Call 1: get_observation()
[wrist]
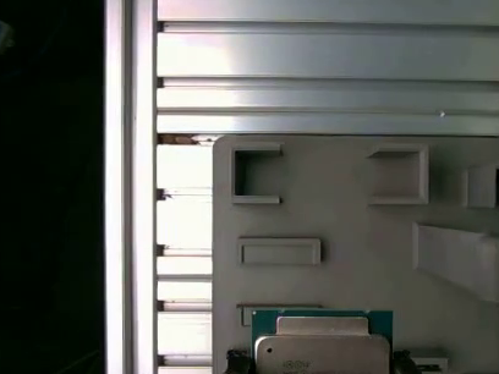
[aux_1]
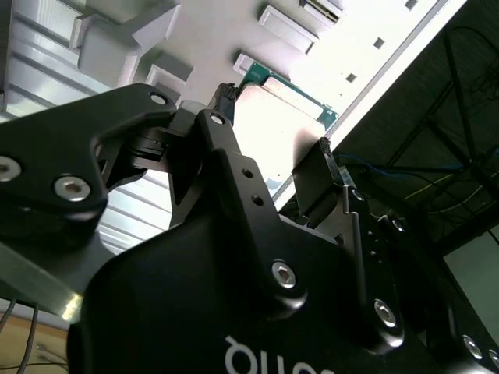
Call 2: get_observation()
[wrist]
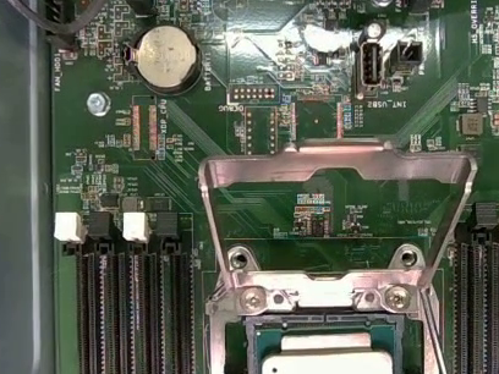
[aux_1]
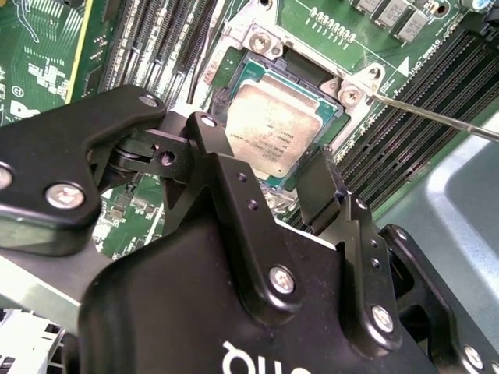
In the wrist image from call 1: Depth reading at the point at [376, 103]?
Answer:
34 centimetres
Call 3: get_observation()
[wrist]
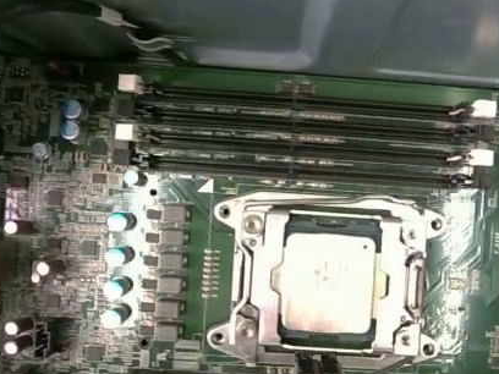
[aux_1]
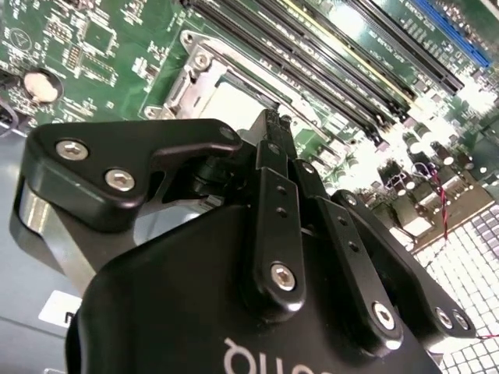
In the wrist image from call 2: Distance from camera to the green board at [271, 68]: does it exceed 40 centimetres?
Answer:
no
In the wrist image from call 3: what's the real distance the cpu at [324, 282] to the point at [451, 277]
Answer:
6 centimetres
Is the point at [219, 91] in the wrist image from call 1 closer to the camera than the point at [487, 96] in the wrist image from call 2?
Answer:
no
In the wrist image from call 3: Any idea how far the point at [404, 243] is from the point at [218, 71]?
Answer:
11 centimetres
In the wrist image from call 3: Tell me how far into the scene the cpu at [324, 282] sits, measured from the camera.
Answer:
21 centimetres
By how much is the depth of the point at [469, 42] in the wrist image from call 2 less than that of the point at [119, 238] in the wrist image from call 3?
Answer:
6 centimetres
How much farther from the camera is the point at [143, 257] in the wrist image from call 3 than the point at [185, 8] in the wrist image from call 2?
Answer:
5 centimetres
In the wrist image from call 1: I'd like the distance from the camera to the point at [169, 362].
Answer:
35 centimetres
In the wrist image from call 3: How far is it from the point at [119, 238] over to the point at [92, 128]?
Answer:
5 centimetres
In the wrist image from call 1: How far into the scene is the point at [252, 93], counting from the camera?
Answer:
35 centimetres
